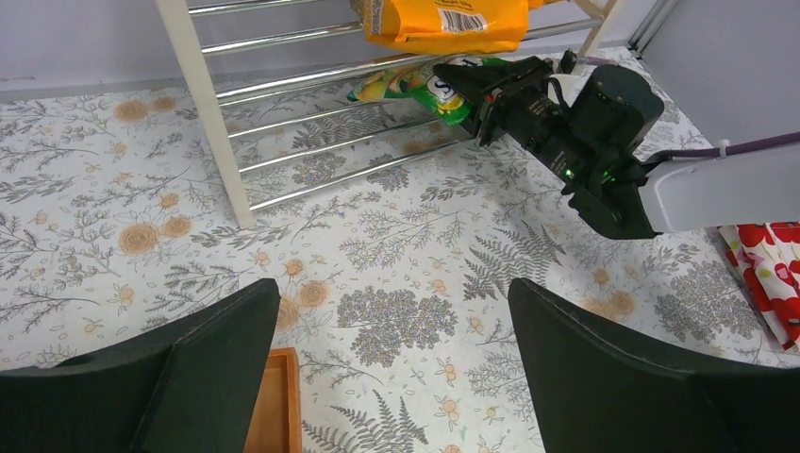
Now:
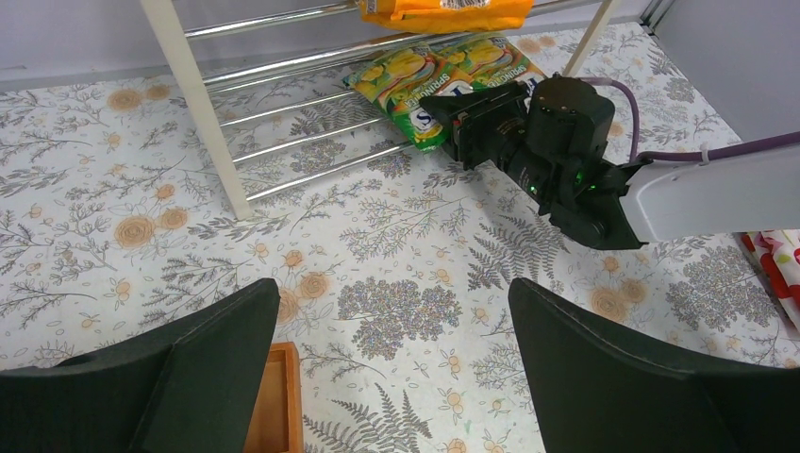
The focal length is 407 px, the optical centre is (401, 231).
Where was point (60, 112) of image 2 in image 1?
[68, 122]
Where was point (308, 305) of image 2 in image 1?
[308, 313]
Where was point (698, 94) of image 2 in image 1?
[683, 116]
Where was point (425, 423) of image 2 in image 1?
[422, 429]
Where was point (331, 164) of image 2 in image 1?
[332, 177]
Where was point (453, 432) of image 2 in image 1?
[448, 438]
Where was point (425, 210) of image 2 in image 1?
[422, 223]
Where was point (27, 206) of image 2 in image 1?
[33, 212]
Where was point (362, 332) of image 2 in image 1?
[361, 340]
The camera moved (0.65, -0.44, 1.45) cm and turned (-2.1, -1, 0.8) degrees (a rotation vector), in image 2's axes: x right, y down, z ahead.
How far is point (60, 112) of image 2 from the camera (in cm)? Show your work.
In image 1: (68, 122)
Lens distortion: small
Corrected for the turn = (68, 122) rotated by (2.1, 1, -0.8) degrees = (75, 112)
Shift in x = 75 − 60 = 15 px
Pixels from centre = 75 − 401 = -326 px
Depth = (focal length × move right − pixels from centre × move ahead) / shift = (407 × 0.65 − (-326) × 1.45) / 15 = (264.55 − (-472.7)) / 15 = 737.25 / 15 = 49.1 cm
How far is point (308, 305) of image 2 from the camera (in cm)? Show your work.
In image 1: (308, 313)
Lens distortion: small
Corrected for the turn = (308, 313) rotated by (2.1, 1, -0.8) degrees = (317, 299)
Shift in x = 317 − 308 = 9 px, too small to triangulate
Depth ≈ 42.0 cm
